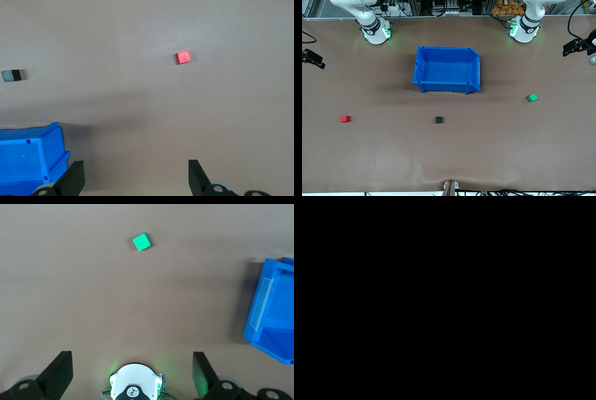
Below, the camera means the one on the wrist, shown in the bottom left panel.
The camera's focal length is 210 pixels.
How wide must the gripper open to fit around the green cube at column 141, row 241 in metres?
0.037 m
